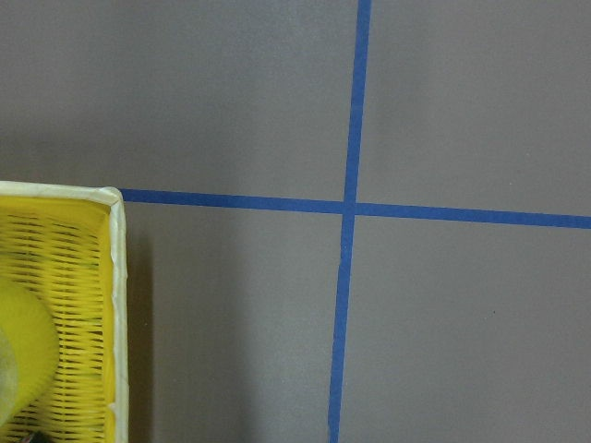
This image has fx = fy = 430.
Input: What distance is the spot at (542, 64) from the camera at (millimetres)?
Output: 335 mm
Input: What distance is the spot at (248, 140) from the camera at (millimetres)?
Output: 337 mm
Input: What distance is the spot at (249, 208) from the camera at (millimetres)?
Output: 339 mm
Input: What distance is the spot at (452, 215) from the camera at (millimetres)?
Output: 344 mm
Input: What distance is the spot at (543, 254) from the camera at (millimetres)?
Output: 348 mm
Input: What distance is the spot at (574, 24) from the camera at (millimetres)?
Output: 333 mm
